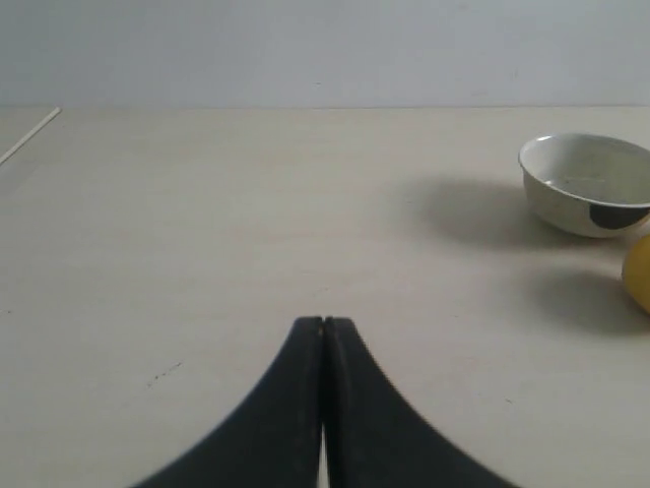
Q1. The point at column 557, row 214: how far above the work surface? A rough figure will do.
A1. About 3 cm.

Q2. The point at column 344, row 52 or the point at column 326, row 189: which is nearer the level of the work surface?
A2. The point at column 326, row 189.

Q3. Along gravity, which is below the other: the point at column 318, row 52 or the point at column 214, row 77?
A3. The point at column 214, row 77.

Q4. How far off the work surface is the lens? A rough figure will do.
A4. About 26 cm.

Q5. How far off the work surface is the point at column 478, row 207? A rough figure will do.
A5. About 0 cm.

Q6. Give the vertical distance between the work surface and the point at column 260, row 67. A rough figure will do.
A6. About 5 cm.

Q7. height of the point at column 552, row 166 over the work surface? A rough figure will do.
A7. About 3 cm.

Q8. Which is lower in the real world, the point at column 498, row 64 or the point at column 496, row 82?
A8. The point at column 496, row 82.

